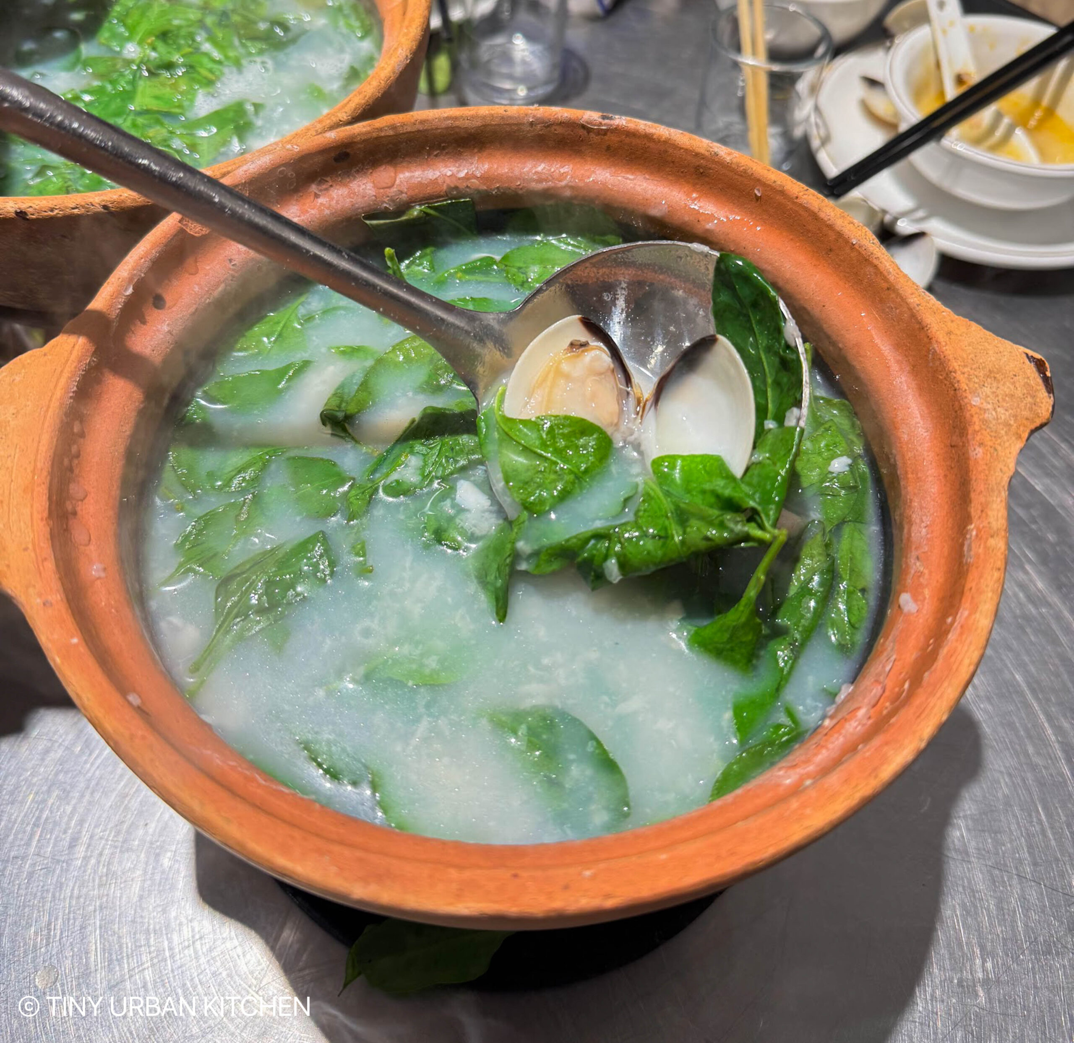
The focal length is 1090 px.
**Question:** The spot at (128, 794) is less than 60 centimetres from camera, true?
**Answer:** yes

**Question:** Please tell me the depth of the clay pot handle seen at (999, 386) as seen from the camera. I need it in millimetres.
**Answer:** 287 millimetres

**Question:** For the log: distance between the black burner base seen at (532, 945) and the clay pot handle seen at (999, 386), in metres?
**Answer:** 0.205 metres

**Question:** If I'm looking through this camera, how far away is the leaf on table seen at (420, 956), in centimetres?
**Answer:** 30.5 centimetres

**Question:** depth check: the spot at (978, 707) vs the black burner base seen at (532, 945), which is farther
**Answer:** the spot at (978, 707)

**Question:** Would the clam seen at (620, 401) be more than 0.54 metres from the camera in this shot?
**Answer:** no

